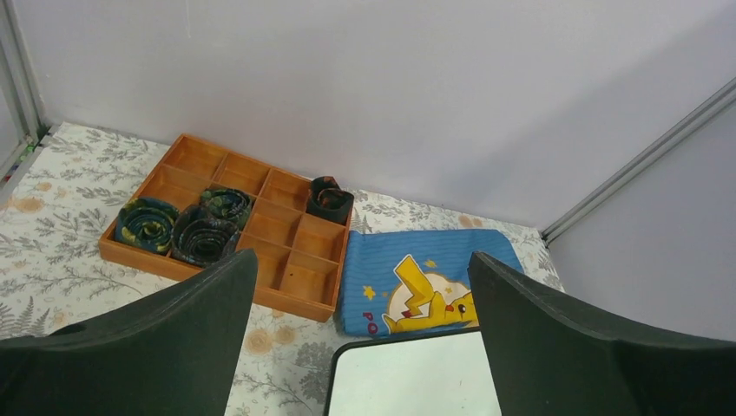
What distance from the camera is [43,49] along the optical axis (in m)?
0.556

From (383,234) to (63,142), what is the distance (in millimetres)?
590

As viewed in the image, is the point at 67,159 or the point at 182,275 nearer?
the point at 182,275

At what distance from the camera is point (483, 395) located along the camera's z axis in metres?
0.526

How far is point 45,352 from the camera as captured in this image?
5.2cm

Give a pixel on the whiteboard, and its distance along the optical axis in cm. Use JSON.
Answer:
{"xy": [408, 381], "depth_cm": 45.4}

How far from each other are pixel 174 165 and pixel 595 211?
38.51 inches

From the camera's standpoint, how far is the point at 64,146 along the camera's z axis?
0.624 meters

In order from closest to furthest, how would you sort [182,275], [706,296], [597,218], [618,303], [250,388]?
[250,388], [182,275], [706,296], [618,303], [597,218]

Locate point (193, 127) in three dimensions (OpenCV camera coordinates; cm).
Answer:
(-32.5, -15.6, 68.6)

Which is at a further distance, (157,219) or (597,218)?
(597,218)

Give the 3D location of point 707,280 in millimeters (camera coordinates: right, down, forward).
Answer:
(652, 132, 712)

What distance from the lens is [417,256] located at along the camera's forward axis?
77.5 cm

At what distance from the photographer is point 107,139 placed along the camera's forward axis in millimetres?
665

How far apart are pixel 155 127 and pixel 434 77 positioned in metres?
0.514

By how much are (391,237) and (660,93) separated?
1.976 ft

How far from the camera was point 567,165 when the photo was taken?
2.835 ft

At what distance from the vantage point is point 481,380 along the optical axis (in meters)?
0.513
